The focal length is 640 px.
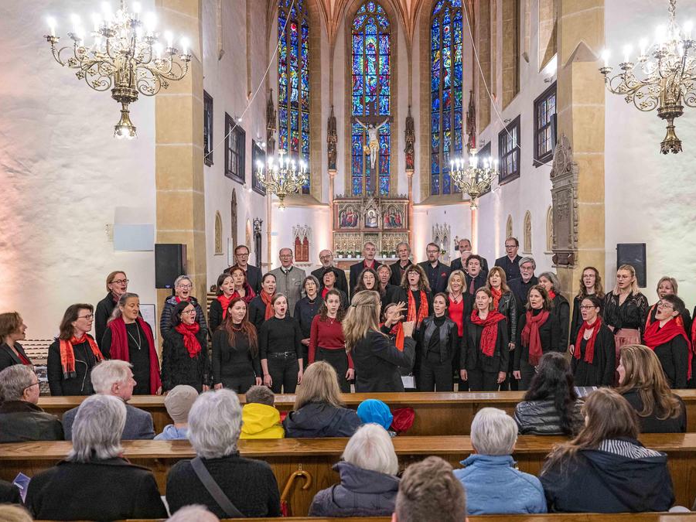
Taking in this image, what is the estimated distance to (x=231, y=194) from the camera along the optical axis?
466 inches

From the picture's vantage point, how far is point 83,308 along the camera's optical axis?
5.33 m

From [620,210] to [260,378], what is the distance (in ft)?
16.7

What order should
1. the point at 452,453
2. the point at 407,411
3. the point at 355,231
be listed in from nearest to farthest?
the point at 452,453
the point at 407,411
the point at 355,231

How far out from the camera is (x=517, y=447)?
3.41 metres

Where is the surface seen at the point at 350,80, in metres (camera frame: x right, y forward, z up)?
(0.11, 22.02, 6.23)

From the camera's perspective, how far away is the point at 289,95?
2080 cm

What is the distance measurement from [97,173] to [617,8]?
22.8ft

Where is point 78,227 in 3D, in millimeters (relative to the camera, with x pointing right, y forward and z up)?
(-3408, 8304, 422)

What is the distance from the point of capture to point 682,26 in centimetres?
776

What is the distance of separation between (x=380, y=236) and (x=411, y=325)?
15.0m

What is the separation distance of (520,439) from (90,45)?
7166 millimetres

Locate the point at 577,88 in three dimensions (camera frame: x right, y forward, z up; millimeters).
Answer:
(2940, 7985, 2212)

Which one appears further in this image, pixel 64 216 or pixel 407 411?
pixel 64 216

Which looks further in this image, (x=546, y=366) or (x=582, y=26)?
(x=582, y=26)

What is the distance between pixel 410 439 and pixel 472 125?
15785mm

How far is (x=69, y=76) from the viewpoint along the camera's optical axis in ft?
27.1

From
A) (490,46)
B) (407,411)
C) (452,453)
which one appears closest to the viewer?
(452,453)

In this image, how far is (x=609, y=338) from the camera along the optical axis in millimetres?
5226

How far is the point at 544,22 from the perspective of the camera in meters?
10.5

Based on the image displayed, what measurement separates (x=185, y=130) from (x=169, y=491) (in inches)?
248

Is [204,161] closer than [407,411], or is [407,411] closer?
[407,411]

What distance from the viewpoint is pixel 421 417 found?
4701mm
